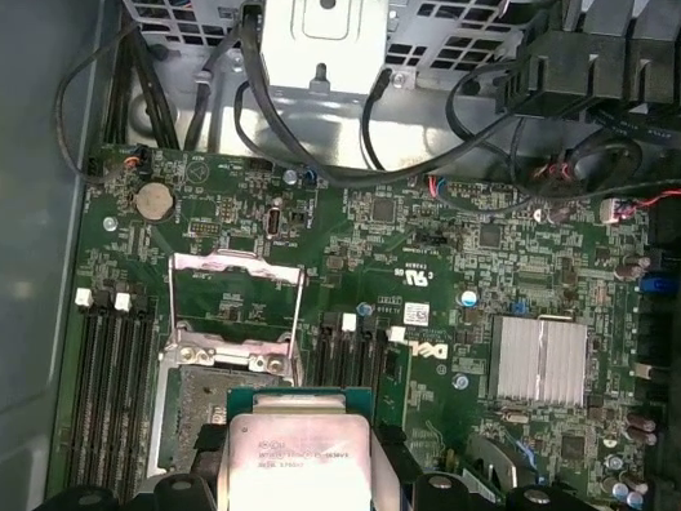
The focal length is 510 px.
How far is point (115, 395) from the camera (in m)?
0.268
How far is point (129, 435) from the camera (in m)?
0.267
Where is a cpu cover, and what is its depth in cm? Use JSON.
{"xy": [236, 263], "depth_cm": 23.1}
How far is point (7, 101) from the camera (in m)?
0.197
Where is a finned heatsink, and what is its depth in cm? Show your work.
Position in the image: (541, 363)
Opposite edges: (492, 358), (586, 365)
Size in pixels = √((586 − 492)² + (365 − 358)²) = 94 px
Real size ≈ 4.7 cm
Depth = focal length × real size ÷ size in pixels = 510 × 4.7 ÷ 94 = 25.5 cm
